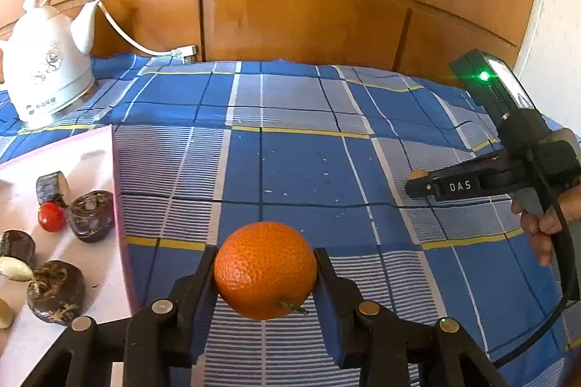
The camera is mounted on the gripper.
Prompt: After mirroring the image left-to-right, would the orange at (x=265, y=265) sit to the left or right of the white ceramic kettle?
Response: left

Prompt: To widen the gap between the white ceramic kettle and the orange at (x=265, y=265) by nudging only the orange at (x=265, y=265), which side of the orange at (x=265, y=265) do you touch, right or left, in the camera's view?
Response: left

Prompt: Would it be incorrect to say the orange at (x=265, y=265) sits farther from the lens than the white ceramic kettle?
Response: yes

